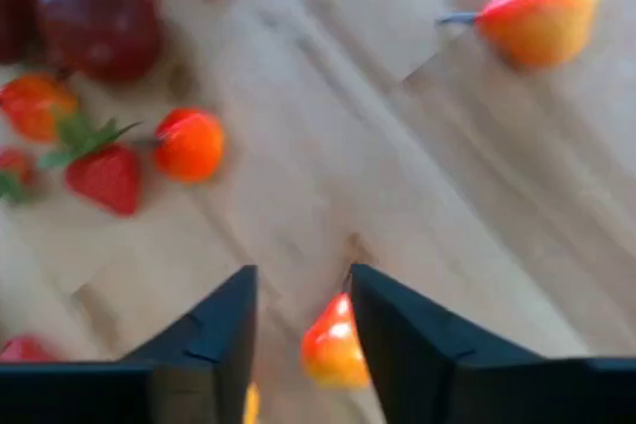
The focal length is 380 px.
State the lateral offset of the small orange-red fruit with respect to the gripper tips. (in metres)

Right 0.013m

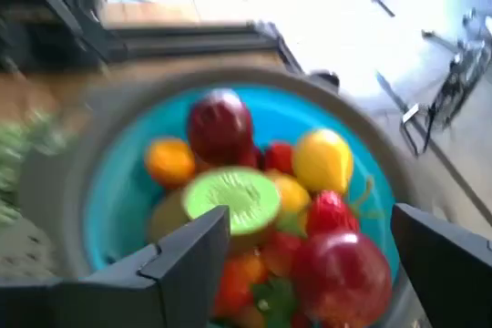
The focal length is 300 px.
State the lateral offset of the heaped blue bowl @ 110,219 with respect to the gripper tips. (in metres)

Left 0.106m

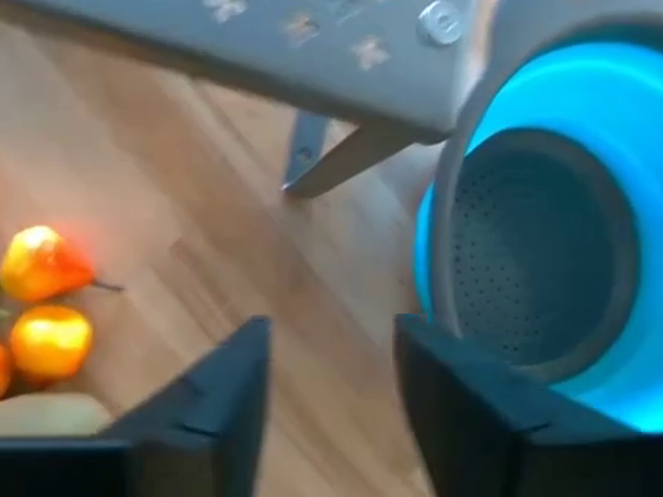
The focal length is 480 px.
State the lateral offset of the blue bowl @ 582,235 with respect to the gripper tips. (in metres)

Right 0.151m

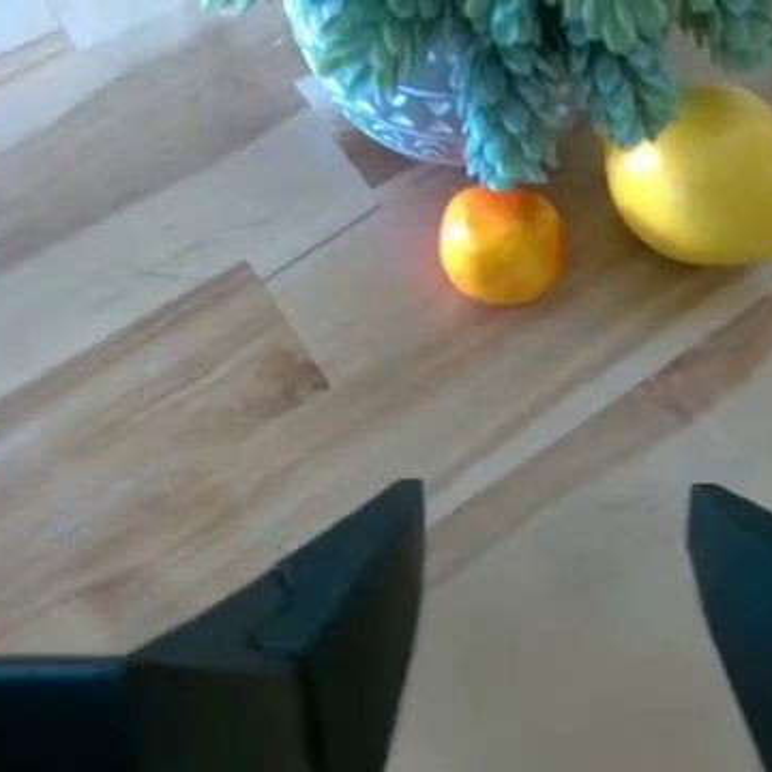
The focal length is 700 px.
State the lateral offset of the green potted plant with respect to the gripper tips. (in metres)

Left 0.003m

